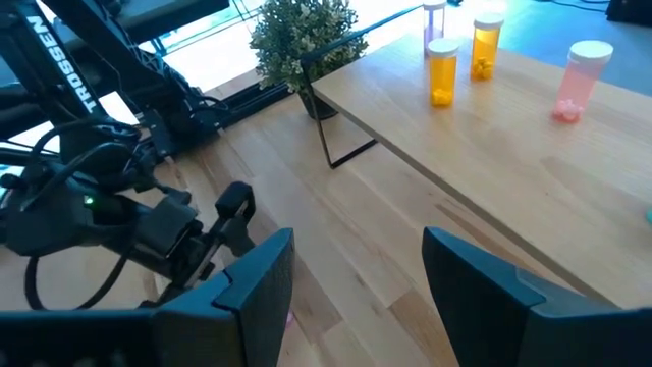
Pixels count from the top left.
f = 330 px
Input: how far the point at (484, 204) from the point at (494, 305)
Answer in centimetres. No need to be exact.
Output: About 19 centimetres.
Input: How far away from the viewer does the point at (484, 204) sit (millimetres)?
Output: About 245 millimetres.
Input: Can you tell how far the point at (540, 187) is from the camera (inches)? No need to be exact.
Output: About 10 inches.
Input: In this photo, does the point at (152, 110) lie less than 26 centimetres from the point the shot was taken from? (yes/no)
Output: No.
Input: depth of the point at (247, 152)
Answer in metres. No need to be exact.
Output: About 0.59 metres.
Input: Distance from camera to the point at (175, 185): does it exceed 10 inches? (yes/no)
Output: Yes.
